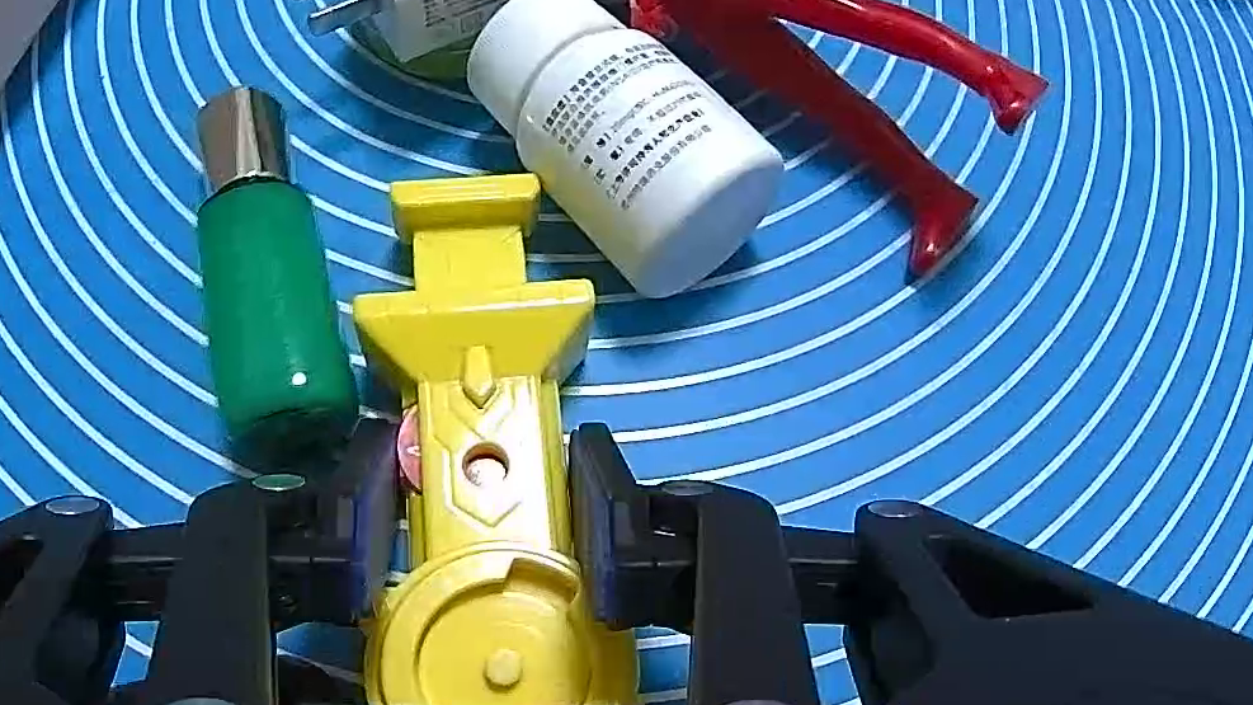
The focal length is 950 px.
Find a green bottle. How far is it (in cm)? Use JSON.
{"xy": [272, 305], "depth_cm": 16.4}
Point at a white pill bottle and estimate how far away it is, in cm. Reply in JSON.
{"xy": [627, 139], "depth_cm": 16.6}
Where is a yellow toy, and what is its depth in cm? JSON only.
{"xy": [481, 419], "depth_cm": 14.1}
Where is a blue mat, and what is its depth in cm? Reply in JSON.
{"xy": [1129, 356], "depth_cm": 17.3}
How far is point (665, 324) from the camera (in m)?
0.18
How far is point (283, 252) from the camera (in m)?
0.17
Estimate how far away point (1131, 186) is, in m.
0.20
